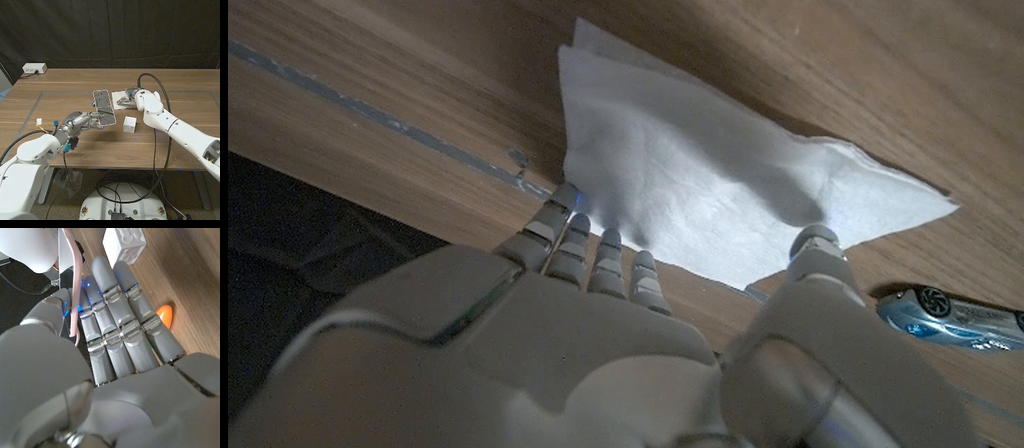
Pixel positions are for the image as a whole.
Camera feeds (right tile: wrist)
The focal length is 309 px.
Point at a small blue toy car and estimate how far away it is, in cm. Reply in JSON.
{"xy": [959, 316], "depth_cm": 15.9}
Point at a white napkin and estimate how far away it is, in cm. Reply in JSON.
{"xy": [702, 159], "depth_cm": 11.9}
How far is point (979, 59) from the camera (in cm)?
7.4
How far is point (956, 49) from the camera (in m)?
0.07
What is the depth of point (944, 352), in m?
0.23
